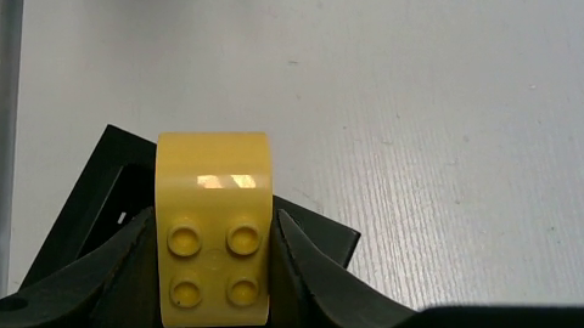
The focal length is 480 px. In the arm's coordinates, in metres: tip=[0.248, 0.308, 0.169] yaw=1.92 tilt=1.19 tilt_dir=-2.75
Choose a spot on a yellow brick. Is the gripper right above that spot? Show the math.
Yellow brick: at (213, 227)
Where the gripper would land: (216, 220)
Error right in the picture ≈ 0.002 m
Error up in the picture ≈ -0.006 m
Picture right, in the arm's axes = (cos(yaw), sin(yaw)) = (cos(1.92), sin(1.92)) = (-0.342, 0.940)
Picture up, in the arm's axes = (-sin(yaw), cos(yaw)) = (-0.940, -0.342)
Move = error right · picture right + error up · picture up = 0.002 · (-0.342, 0.940) + (-0.006) · (-0.940, -0.342) = (0.005, 0.004) m
Goal = tip + move = (0.248, 0.308) + (0.005, 0.004) = (0.253, 0.312) m
Distance to move = √(0.005² + 0.004²) = 0.006 m
Lined up (within 0.02 m)? 0.006 < 0.02, so yes
